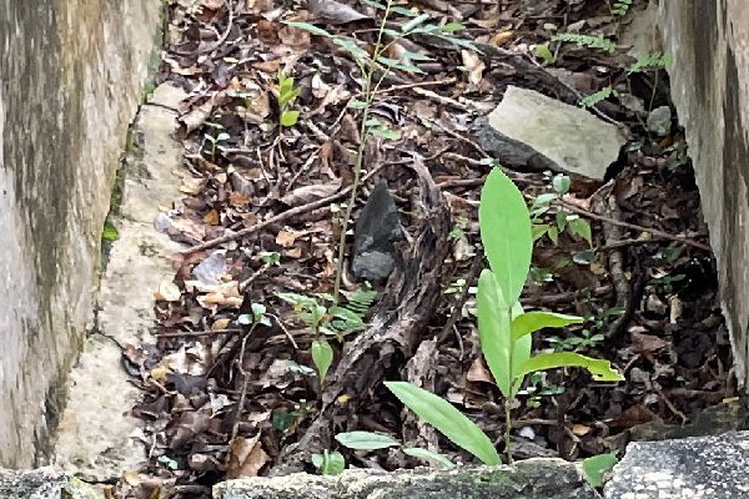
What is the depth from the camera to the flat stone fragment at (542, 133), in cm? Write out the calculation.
Edge pixels: (486, 114), (616, 162)
Physical size across the view ~ 30.4 cm
Size in the image = sqrt((616 - 486)**2 + (162 - 114)**2) = 139 px
Focal length ~ 1990 px
Distance from the camera = focal length * physical size / size in the image = 1990 * 30.4 / 139 = 435.2 cm
